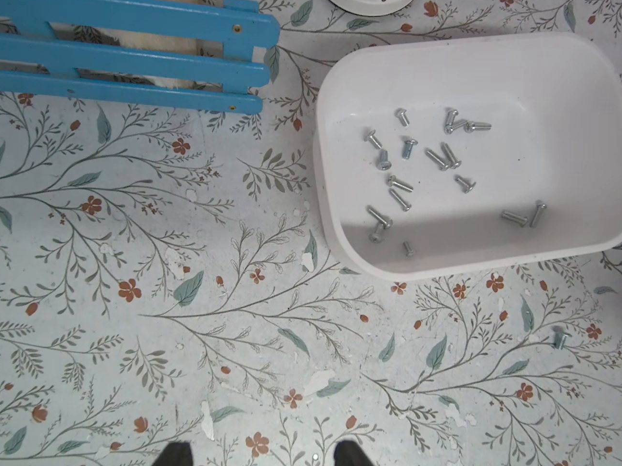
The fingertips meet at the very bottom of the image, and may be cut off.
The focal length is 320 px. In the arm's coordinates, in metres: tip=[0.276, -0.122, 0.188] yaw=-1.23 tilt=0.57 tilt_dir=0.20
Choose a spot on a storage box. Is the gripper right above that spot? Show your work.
Storage box: at (475, 45)
Going straight down, the gripper lands at: (252, 360)
Gap right in the picture: about 0.165 m
Gap up in the picture: about 0.225 m
Picture right, in the arm's axes = (cos(yaw), sin(yaw)) = (cos(-1.23), sin(-1.23)) = (0.334, -0.942)
Picture up, in the arm's axes = (-sin(yaw), cos(yaw)) = (0.942, 0.334)
Move = gap right * picture right + gap up * picture up = 0.165 * (0.334, -0.942) + 0.225 * (0.942, 0.334) = (0.267, -0.080) m
Goal = tip + move = (0.276, -0.122) + (0.267, -0.080) = (0.543, -0.202) m
Length of the move = sqrt(0.267^2 + (-0.080)^2) = 0.279 m
Lined up (within 0.02 m)? 0.279 >= 0.02, so no
